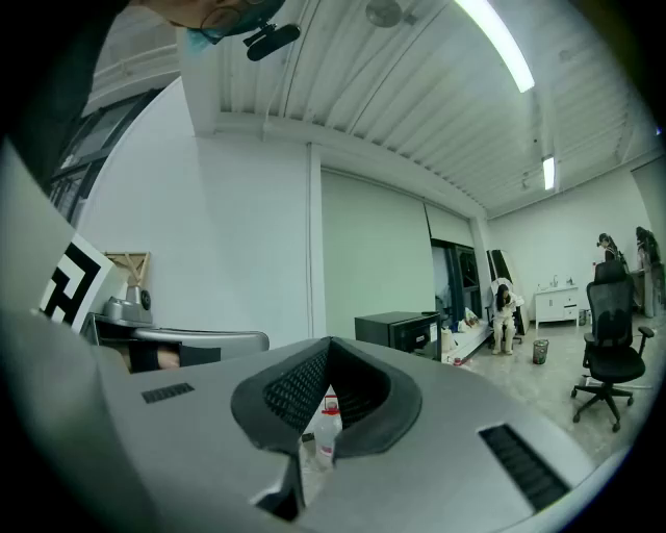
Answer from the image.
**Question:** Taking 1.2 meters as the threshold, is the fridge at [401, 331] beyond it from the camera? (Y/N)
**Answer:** N

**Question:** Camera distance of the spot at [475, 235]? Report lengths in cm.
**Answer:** The spot at [475, 235] appears at a camera distance of 281.2 centimeters.

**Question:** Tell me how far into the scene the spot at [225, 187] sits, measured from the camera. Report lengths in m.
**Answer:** The z-distance from the camera to the spot at [225, 187] is 1.053 meters.

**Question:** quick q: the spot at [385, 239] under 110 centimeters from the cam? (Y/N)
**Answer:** N

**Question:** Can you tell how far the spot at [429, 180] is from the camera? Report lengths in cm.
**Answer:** The spot at [429, 180] sits 205.8 centimeters from the camera.

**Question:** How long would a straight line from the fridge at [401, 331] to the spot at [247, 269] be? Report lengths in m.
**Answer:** The fridge at [401, 331] and the spot at [247, 269] sit about 1.039 meters from each other.

